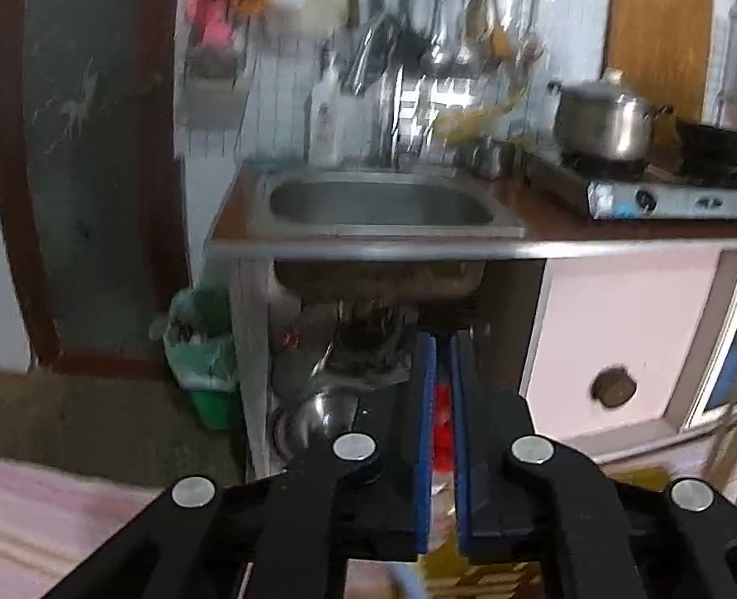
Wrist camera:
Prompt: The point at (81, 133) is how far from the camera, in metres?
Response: 1.25 metres

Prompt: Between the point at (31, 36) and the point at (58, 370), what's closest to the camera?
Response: the point at (31, 36)

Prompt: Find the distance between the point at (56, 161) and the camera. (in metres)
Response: 1.28 metres

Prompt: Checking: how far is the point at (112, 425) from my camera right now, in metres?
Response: 1.40 metres

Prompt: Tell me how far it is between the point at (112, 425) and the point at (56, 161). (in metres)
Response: 0.79 metres

